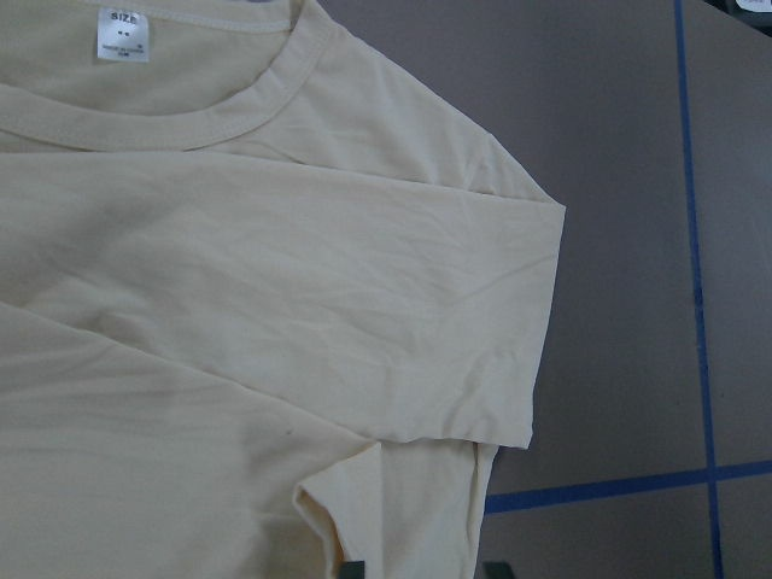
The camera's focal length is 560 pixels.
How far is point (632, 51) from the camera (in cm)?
43.0
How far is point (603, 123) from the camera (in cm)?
40.0
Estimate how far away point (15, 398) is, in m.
0.21
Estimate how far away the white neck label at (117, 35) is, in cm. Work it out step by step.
True span: about 2.1 cm
Edges: (97, 35), (148, 35)
Span in pixels = 148 - 97 = 51 px
Distance from the camera = focal length * true span / span in pixels = 560 * 2.1 / 51 = 23.1 cm
